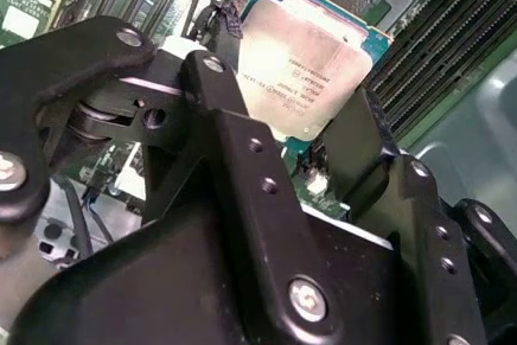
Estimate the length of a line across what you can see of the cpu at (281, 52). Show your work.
Actual size ≈ 4.3 cm
Edges: (242, 28), (350, 94)
Size in pixels = √((350 - 242)² + (94 - 28)²) = 127 px
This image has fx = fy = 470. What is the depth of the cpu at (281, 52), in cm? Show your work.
Depth = focal length × actual size / size in pixels = 470 × 4.3 / 127 = 15.9 cm
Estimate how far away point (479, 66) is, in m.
0.21
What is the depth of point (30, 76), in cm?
8.2
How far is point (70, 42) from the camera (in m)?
0.10
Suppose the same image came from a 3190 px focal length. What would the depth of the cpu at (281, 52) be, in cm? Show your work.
Depth = focal length × actual size / size in pixels = 3190 × 4.3 / 127 = 108.0 cm
